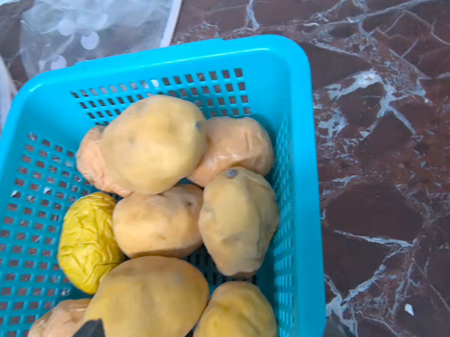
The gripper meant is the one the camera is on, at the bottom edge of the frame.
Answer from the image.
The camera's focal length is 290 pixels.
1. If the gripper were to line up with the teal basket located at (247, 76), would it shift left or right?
right
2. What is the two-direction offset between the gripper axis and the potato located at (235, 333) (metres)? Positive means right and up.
[0.016, -0.089]
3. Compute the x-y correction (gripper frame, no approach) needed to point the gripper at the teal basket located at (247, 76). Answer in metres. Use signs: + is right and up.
[0.028, 0.042]
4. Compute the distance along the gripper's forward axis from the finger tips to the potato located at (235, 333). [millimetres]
64
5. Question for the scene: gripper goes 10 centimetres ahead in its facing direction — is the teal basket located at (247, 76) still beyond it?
yes
